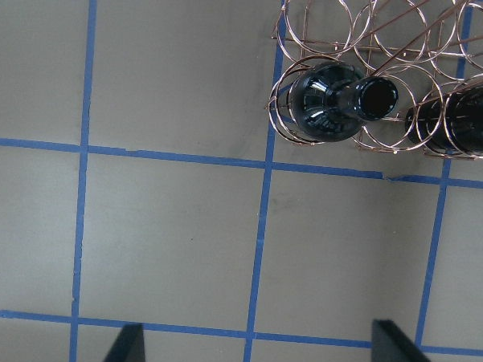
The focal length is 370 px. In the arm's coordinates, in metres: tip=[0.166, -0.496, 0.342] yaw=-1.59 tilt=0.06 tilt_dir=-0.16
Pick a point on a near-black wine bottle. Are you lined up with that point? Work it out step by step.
Near-black wine bottle: at (332, 98)
Where the gripper would land: (235, 222)
Gap right in the image ≈ 0.075 m
Gap up in the image ≈ 0.123 m
Image right, in the arm's axes = (cos(yaw), sin(yaw)) = (cos(-1.59), sin(-1.59)) = (-0.019, -1.000)
Image up, in the arm's axes = (-sin(yaw), cos(yaw)) = (1.000, -0.019)
Move = gap right * image right + gap up * image up = 0.075 * (-0.019, -1.000) + 0.123 * (1.000, -0.019) = (0.122, -0.077) m
New position = tip + move = (0.166, -0.496) + (0.122, -0.077) = (0.288, -0.573) m
Distance to move = sqrt(0.122^2 + (-0.077)^2) = 0.144 m
Lined up (within 0.02 m)? 0.144 >= 0.02, so no
